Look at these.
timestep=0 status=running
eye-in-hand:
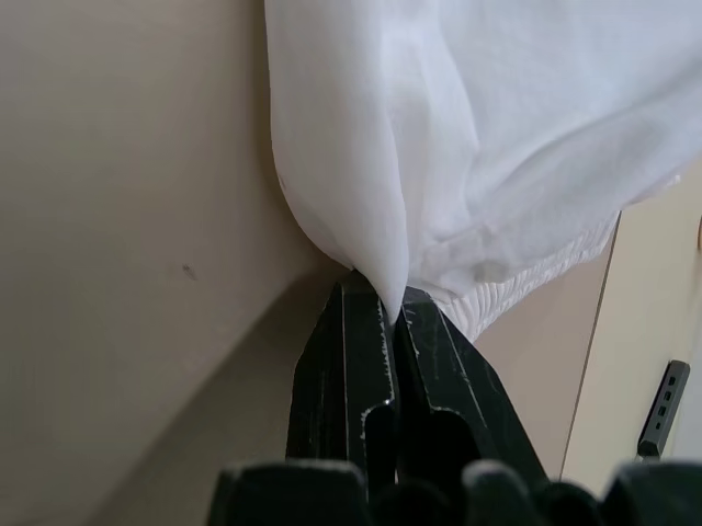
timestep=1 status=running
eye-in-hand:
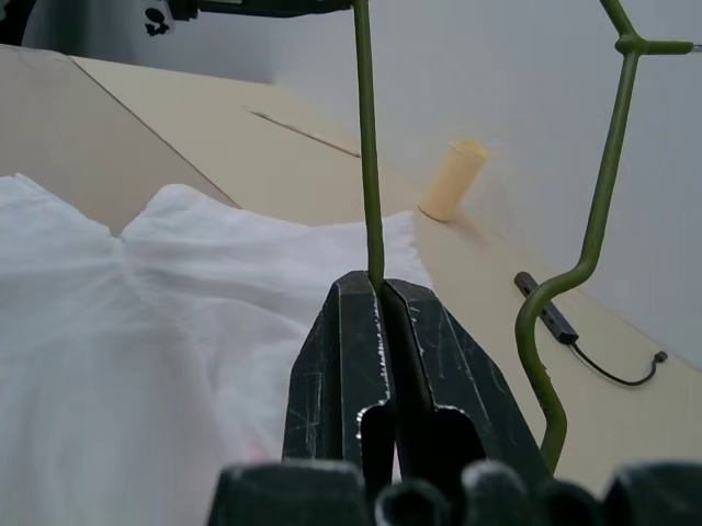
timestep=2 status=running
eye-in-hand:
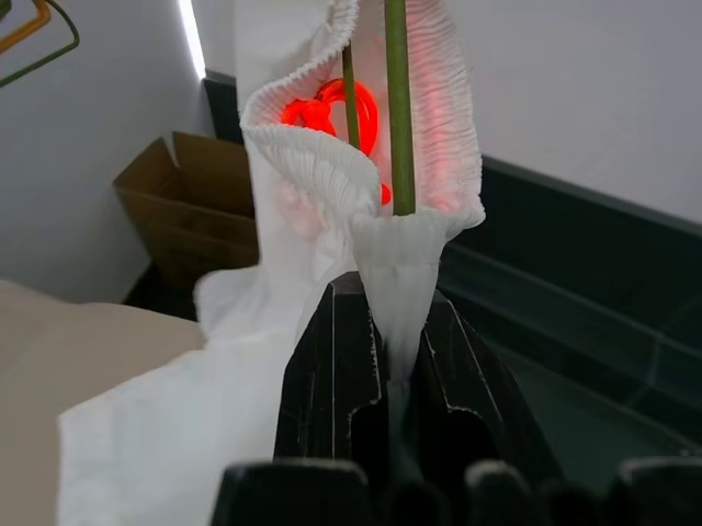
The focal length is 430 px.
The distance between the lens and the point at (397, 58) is eight centimetres.
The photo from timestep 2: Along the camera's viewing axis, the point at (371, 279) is seven centimetres out.
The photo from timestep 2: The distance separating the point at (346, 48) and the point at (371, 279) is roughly eight centimetres.
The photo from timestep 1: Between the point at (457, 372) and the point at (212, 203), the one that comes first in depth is the point at (457, 372).
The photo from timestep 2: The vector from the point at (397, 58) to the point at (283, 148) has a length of four centimetres.
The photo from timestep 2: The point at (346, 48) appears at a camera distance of twelve centimetres.
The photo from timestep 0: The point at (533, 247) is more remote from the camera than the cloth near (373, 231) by four centimetres.
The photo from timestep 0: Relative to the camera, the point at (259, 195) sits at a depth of eight centimetres.
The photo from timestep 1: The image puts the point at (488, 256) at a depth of fifty-nine centimetres.
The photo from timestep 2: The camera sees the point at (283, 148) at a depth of eleven centimetres.
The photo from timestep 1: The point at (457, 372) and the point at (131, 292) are twenty-nine centimetres apart.
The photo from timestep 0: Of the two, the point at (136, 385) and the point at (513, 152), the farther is the point at (513, 152).
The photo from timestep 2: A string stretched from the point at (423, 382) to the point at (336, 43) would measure ten centimetres.
